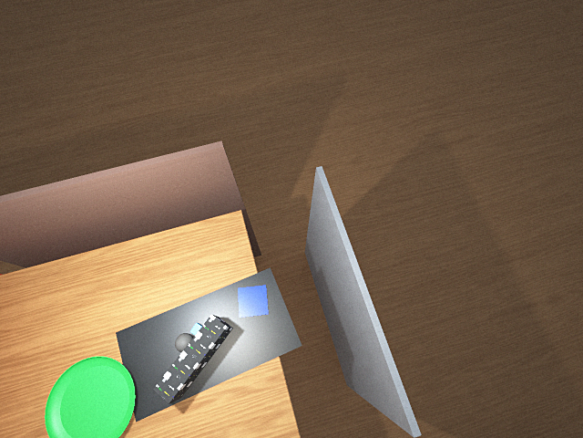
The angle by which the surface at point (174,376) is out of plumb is 90 degrees.
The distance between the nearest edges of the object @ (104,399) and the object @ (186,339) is 0.147 m.
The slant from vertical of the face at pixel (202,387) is 87 degrees.
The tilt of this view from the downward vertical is 20 degrees.
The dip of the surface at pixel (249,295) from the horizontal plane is 0 degrees.
